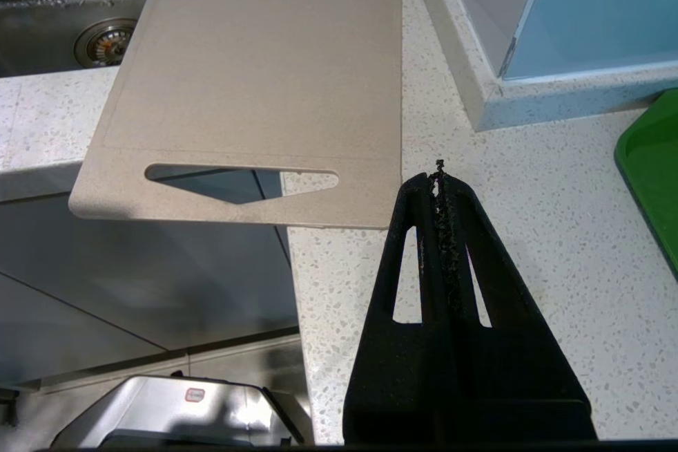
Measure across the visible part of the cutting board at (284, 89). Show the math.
Real span: about 25.7 cm
Edge pixels: (112, 88), (401, 91)
Apparent span = sqrt((401 - 112)^2 + (91 - 88)^2) = 289 px
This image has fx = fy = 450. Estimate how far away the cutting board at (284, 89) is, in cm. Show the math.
Distance from the camera = focal length * real span / apparent span = 450 * 25.7 / 289 = 40.0 cm
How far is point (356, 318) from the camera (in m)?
0.32
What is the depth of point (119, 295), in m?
0.63
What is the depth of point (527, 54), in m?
0.36
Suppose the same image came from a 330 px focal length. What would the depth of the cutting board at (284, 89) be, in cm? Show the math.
Distance from the camera = focal length * real span / apparent span = 330 * 25.7 / 289 = 29.3 cm
